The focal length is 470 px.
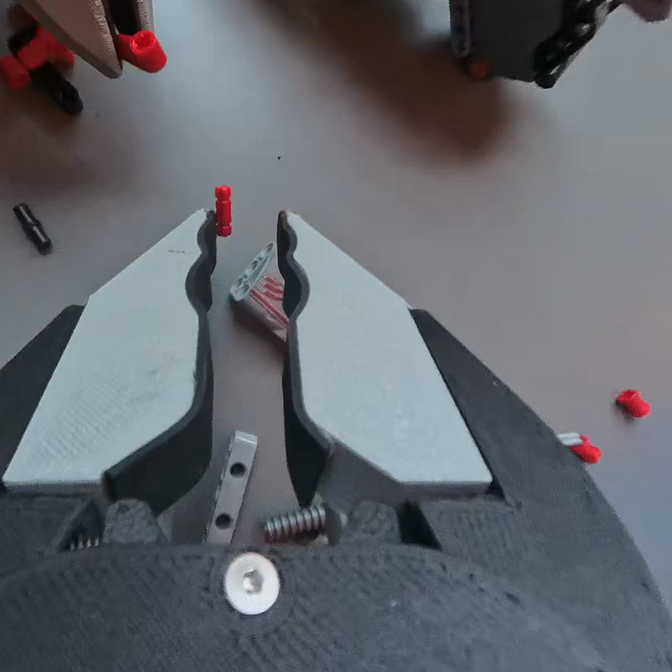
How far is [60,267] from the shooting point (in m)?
0.143

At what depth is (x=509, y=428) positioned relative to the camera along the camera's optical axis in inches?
3.17

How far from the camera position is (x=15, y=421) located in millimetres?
66

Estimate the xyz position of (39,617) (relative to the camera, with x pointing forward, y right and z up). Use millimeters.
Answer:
(47, -30, -28)

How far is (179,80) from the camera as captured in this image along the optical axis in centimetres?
15.3

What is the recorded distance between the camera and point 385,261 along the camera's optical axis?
18.1cm

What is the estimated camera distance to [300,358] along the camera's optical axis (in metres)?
0.086

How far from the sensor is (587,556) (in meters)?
0.068

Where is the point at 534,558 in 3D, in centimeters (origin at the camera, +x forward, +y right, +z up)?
(6.6, 2.2, -2.5)

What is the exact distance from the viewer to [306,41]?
168 mm

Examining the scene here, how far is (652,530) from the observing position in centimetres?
21.7

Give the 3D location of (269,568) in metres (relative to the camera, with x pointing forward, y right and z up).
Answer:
(0.056, -0.008, -0.025)
